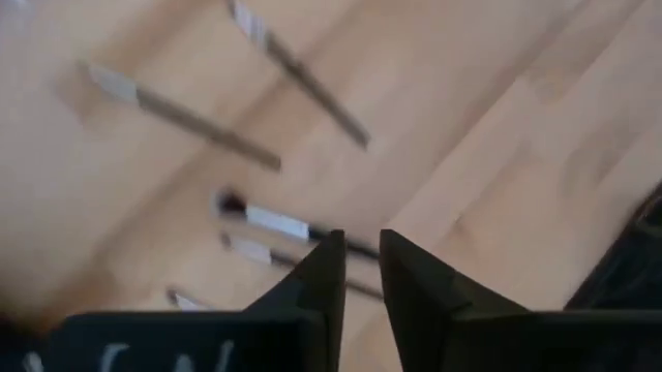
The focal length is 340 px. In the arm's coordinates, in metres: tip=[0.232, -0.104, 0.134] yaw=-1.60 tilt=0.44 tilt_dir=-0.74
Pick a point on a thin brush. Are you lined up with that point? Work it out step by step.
Thin brush: at (249, 248)
Going straight down, the gripper lands at: (290, 211)
Gap right in the image ~ -0.029 m
Gap up in the image ~ -0.026 m
Image right, in the arm's axes = (cos(yaw), sin(yaw)) = (cos(-1.60), sin(-1.60)) = (-0.029, -1.000)
Image up, in the arm's axes = (-sin(yaw), cos(yaw)) = (1.000, -0.029)
Move = gap right * image right + gap up * image up = -0.029 * (-0.029, -1.000) + (-0.026) * (1.000, -0.029) = (-0.025, 0.030) m
New position = tip + move = (0.232, -0.104) + (-0.025, 0.030) = (0.207, -0.074) m
Length of the move = sqrt((-0.025)**2 + 0.030**2) = 0.039 m
Lined up (within 0.02 m)? 0.039 >= 0.02, so no
